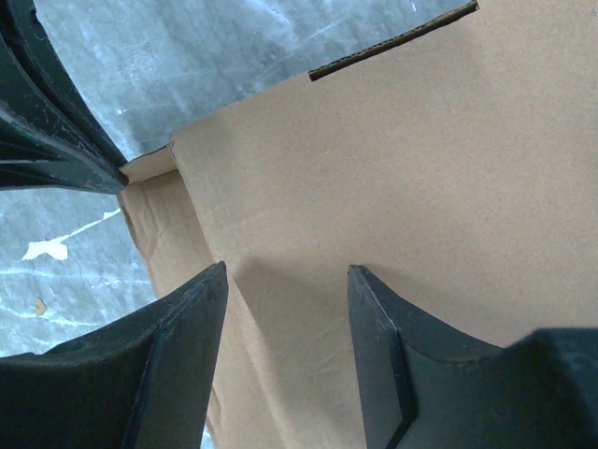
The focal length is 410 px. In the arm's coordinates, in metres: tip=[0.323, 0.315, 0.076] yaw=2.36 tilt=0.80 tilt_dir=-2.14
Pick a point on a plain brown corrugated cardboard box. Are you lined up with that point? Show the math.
Plain brown corrugated cardboard box: pixel (473, 166)
Where the gripper would land if lowered straight down: (290, 271)
Gap right in the picture ~ 0.064 m
Gap up in the picture ~ 0.039 m
Picture right, in the arm's axes = (cos(yaw), sin(yaw)) = (cos(2.36), sin(2.36)) = (-0.710, 0.704)
Picture up, in the arm's axes = (-sin(yaw), cos(yaw)) = (-0.704, -0.710)
Move = gap right * picture right + gap up * picture up = 0.064 * (-0.710, 0.704) + 0.039 * (-0.704, -0.710) = (-0.073, 0.017) m
New position = tip + move = (0.323, 0.315) + (-0.073, 0.017) = (0.250, 0.332) m
Distance to move = sqrt((-0.073)**2 + 0.017**2) = 0.075 m
Lined up (within 0.02 m)? 0.075 >= 0.02, so no
